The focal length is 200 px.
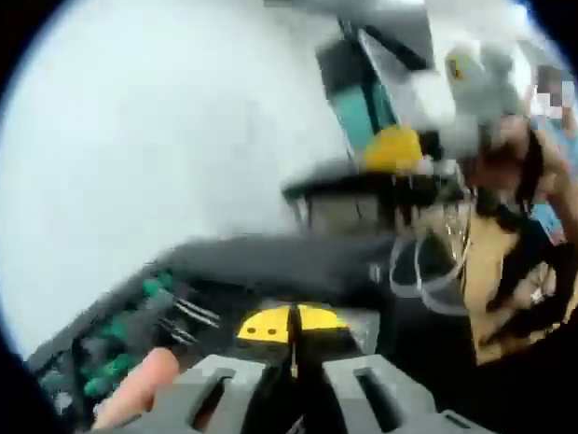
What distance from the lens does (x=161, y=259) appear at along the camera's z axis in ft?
1.480

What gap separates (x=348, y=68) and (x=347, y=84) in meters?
0.085

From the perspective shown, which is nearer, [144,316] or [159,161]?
[144,316]

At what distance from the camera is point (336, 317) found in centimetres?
8.5

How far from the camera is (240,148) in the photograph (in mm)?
853

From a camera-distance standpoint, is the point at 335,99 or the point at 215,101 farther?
the point at 335,99

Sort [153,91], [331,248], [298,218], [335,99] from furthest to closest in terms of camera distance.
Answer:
[298,218], [335,99], [153,91], [331,248]

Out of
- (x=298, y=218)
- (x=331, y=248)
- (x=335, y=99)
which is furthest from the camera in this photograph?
(x=298, y=218)

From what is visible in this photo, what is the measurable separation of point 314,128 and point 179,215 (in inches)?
52.12

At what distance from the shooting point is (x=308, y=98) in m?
1.454

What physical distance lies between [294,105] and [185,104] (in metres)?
0.894

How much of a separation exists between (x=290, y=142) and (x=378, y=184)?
0.653 metres

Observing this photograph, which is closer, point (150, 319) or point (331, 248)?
point (150, 319)

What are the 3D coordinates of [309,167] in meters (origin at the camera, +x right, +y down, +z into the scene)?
(0.155, -0.368, 1.428)

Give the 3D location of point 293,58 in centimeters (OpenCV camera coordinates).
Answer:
(2.2, -133.4, 126.2)

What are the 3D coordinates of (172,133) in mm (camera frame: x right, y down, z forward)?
(-402, -288, 549)

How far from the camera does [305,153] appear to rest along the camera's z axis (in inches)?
54.37

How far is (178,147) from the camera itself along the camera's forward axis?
576mm

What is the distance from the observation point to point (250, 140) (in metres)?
0.906

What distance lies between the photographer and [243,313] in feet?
0.589

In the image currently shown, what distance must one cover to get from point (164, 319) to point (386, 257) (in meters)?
0.299

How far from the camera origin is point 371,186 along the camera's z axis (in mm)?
831

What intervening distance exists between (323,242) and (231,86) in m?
0.867
